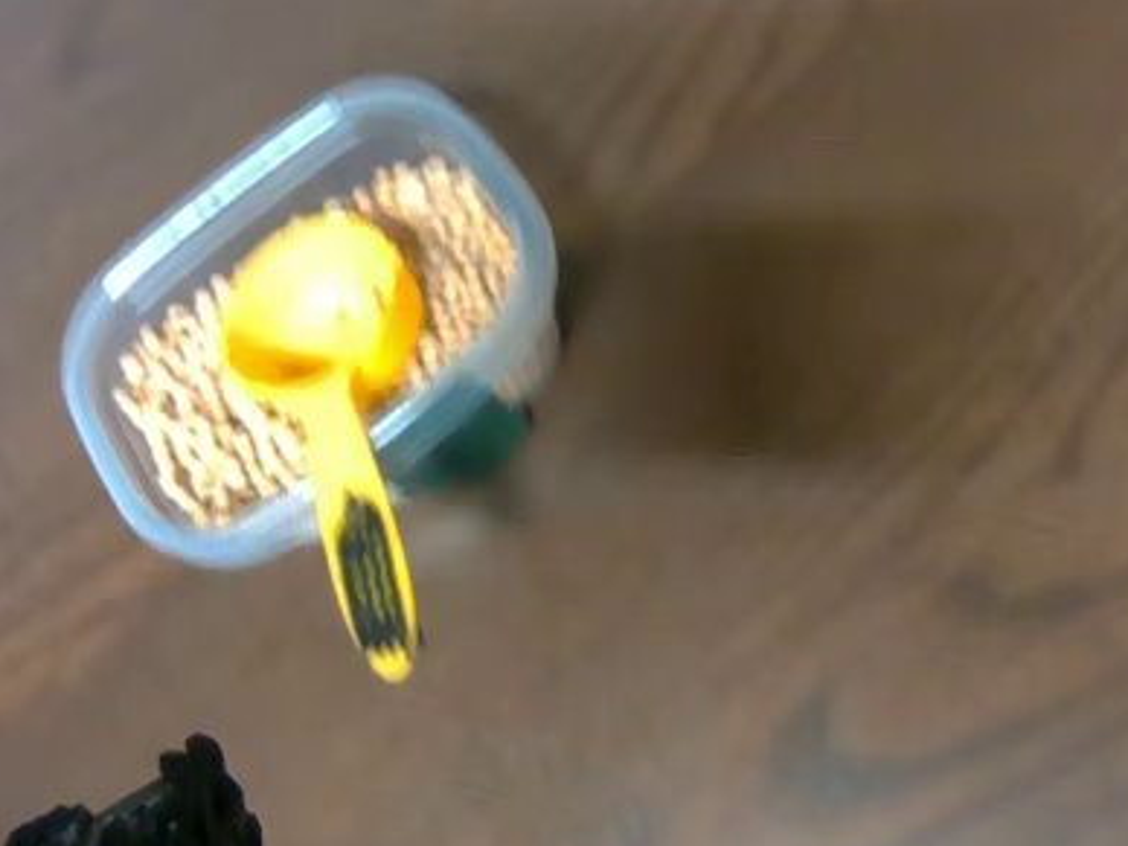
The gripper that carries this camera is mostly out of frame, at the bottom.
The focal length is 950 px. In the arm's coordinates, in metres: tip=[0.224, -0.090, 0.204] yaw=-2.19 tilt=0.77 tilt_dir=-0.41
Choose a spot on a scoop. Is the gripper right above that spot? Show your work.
Scoop: at (335, 356)
Spot straight below the gripper: (822, 790)
Error right in the picture ≈ -0.151 m
Error up in the picture ≈ 0.134 m
Picture right, in the arm's axes = (cos(yaw), sin(yaw)) = (cos(-2.19), sin(-2.19)) = (-0.580, -0.814)
Picture up, in the arm's axes = (-sin(yaw), cos(yaw)) = (0.814, -0.580)
Move = error right × picture right + error up × picture up = -0.151 × (-0.580, -0.814) + 0.134 × (0.814, -0.580) = (0.197, 0.045) m
Goal = tip + move = (0.224, -0.090) + (0.197, 0.045) = (0.421, -0.045) m
Length of the move = √(0.197² + 0.045²) = 0.202 m
Lined up (within 0.02 m)? 0.202 ≥ 0.02, so no
